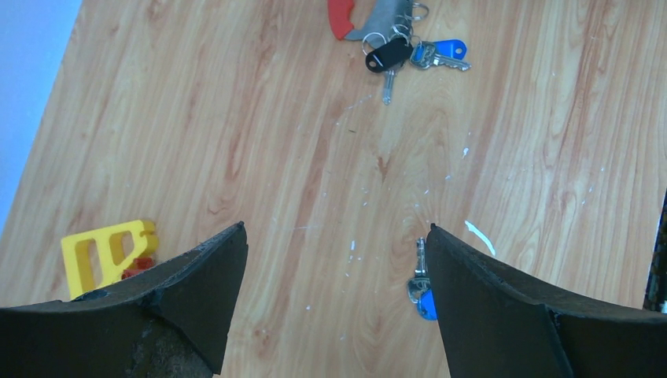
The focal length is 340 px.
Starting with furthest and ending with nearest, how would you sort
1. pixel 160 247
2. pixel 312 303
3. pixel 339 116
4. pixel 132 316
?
pixel 160 247 > pixel 339 116 > pixel 312 303 > pixel 132 316

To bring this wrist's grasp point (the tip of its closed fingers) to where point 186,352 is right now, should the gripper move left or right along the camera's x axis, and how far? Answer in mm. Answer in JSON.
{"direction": "left", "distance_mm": 39}

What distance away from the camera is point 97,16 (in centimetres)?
47.5

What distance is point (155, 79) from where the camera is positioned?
41.8 centimetres

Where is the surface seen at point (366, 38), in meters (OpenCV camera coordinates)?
(0.026, -0.150, 0.329)

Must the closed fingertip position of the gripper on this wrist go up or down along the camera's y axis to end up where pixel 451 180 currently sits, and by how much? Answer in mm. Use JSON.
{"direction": "up", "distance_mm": 27}

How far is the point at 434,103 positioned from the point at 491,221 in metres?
0.112

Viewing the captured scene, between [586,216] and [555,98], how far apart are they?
9.5 centimetres

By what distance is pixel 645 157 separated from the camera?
0.244m

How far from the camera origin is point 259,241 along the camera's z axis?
33.5 centimetres

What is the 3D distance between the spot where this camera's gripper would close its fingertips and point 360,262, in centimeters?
15.8

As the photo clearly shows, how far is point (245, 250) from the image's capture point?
0.145m

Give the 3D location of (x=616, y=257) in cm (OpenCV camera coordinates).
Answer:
(19.8, 4.7, 24.0)

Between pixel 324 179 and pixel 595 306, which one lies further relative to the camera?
pixel 324 179

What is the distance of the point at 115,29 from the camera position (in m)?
0.458

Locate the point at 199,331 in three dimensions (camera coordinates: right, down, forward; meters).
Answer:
(-0.040, 0.040, 0.096)

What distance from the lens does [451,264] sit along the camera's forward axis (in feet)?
0.379

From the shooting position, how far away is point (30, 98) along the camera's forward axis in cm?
48.3

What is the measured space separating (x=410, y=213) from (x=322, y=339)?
13.6 cm

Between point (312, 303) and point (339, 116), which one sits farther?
point (339, 116)

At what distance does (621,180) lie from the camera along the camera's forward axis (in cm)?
24.6

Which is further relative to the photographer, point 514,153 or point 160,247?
point 160,247

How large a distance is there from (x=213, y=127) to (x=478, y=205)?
11.21 inches

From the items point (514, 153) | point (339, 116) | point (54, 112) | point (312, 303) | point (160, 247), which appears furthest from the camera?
point (54, 112)

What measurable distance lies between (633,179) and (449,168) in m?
0.129

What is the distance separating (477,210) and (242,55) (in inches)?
11.63

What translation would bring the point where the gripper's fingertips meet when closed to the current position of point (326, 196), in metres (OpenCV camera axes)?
(-0.011, -0.013, 0.171)
